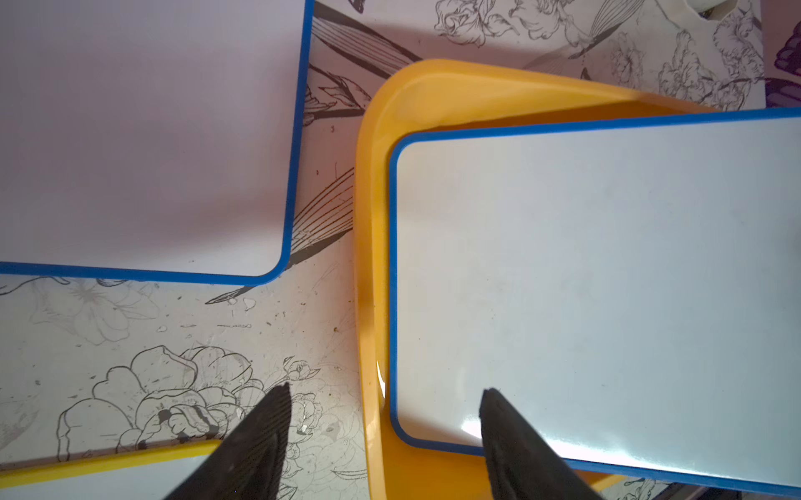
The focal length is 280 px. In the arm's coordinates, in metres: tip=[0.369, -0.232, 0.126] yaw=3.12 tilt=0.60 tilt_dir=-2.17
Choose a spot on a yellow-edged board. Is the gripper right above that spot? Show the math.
Yellow-edged board: at (109, 475)
Where the gripper would land: (358, 360)
Error right in the picture ≈ -0.125 m
Error up in the picture ≈ -0.071 m
Picture right, in the arm's axes = (cos(yaw), sin(yaw)) = (cos(3.12), sin(3.12)) = (-1.000, 0.022)
Picture up, in the arm's axes = (-sin(yaw), cos(yaw)) = (-0.022, -1.000)
Move = error right × picture right + error up × picture up = -0.125 × (-1.000, 0.022) + (-0.071) × (-0.022, -1.000) = (0.127, 0.068) m
Target = tip + move = (0.369, -0.232) + (0.127, 0.068) = (0.496, -0.164) m
Distance to move = √(0.127² + 0.068²) = 0.144 m
Lined up (within 0.02 m)? 0.144 ≥ 0.02, so no
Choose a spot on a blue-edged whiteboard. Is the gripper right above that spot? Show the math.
Blue-edged whiteboard: at (606, 282)
Where the gripper would land: (358, 360)
Error right in the picture ≈ 0.157 m
Error up in the picture ≈ 0.030 m
Picture right, in the arm's axes = (cos(yaw), sin(yaw)) = (cos(3.12), sin(3.12)) = (-1.000, 0.022)
Picture up, in the arm's axes = (-sin(yaw), cos(yaw)) = (-0.022, -1.000)
Move = error right × picture right + error up × picture up = 0.157 × (-1.000, 0.022) + 0.030 × (-0.022, -1.000) = (-0.158, -0.027) m
Target = tip + move = (0.369, -0.232) + (-0.158, -0.027) = (0.211, -0.259) m
Distance to move = √((-0.158)² + (-0.027)²) = 0.160 m
Lined up (within 0.02 m)? 0.160 ≥ 0.02, so no
